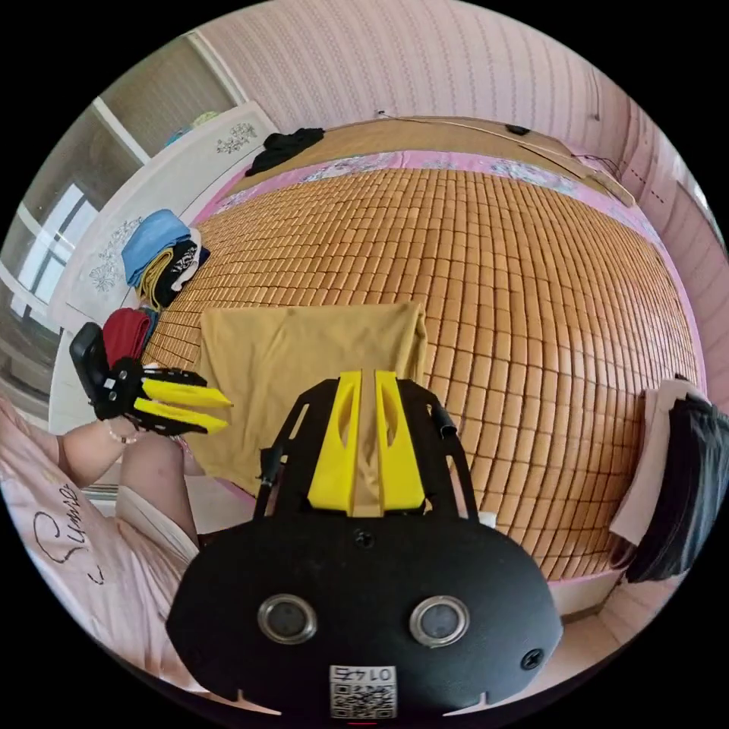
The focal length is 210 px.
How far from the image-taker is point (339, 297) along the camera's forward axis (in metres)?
0.34

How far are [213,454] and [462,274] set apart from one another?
0.52 metres

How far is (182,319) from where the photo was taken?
1.569 feet

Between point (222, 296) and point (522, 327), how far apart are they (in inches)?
24.38

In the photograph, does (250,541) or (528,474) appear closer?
(250,541)

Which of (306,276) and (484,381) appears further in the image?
(306,276)

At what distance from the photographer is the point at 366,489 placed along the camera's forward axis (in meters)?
0.23

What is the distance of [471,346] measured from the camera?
0.26 metres

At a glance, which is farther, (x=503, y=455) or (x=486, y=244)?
(x=486, y=244)

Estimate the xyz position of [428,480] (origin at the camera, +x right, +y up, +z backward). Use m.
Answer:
(0.021, -0.036, -0.063)

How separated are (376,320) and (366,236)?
213mm

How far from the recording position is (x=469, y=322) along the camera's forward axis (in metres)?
0.27

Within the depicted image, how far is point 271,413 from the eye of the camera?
300 millimetres

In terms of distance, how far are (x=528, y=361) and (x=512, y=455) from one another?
0.401 ft

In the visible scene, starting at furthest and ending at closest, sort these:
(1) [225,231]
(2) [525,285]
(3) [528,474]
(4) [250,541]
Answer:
(1) [225,231], (2) [525,285], (3) [528,474], (4) [250,541]

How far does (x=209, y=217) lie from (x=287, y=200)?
65.8cm

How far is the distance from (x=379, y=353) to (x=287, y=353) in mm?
147

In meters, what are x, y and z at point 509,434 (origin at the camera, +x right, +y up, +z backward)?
(0.175, -0.076, -0.217)

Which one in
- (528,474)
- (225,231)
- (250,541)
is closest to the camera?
(250,541)

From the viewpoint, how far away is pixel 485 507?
0.652ft

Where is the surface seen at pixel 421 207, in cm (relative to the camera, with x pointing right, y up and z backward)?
(12.4, 35.5, -37.6)

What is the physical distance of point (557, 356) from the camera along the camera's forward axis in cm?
22.4

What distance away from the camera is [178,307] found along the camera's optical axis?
20.25 inches
